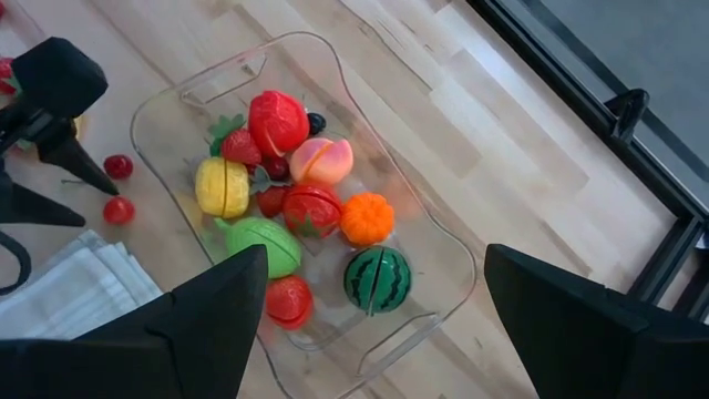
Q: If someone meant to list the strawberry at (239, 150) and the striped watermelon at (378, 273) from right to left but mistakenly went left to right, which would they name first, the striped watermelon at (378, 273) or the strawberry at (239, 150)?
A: the strawberry
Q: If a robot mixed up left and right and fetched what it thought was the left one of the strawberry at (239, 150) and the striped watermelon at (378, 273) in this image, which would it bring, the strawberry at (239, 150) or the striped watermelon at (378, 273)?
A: the striped watermelon
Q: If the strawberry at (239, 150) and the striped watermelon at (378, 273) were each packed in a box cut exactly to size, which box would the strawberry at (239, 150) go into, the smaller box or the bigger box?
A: the smaller box
